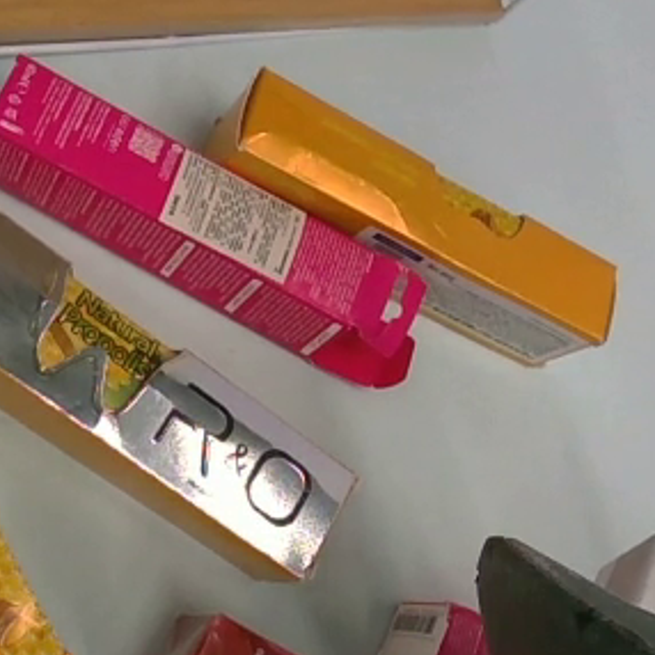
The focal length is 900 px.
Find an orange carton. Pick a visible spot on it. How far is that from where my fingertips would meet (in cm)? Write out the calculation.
Where the fingertips would meet: at (216, 564), depth ~ 14.9 cm
Orange carton: at (511, 285), depth ~ 37.6 cm
Forward = object depth - fingertip depth = 37.6 - 14.9 = 22.7 cm
Right of the fingertips ~ 12.1 cm
Down from the fingertips ~ -9.1 cm
Distance = sqrt(forward**2 + right**2 + down**2) = sqrt(22.7**2 + 12.1**2 + (-9.1)**2) = 27.3 cm
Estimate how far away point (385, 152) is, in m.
0.360
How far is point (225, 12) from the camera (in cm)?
38.6
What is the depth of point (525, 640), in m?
0.127
